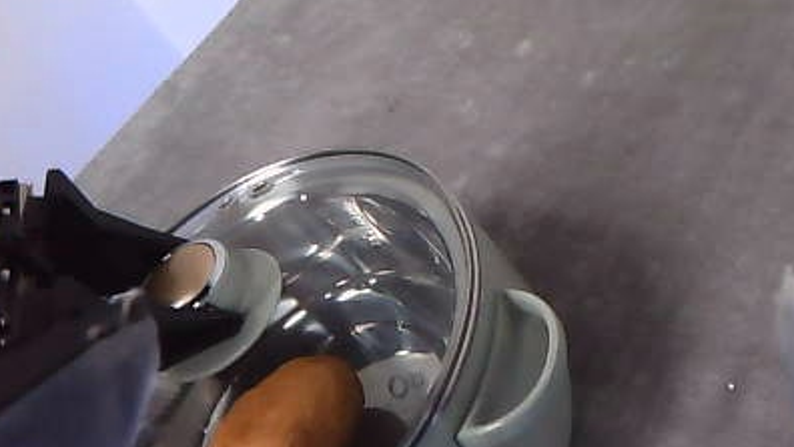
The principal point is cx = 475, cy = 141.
I'm trying to figure out where the lid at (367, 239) is compared to the tips of the gripper fingers. Can you give me x, y, z in cm? The axes follow the camera: x right, y down, z forward.
Answer: (-5.9, 2.9, 36.6)
Find x, y, z, in cm, such that the potato is at the fingertip point plus (x, y, z) along the camera axes x right, y down, z forward.
Answer: (-9.1, 11.5, 30.0)
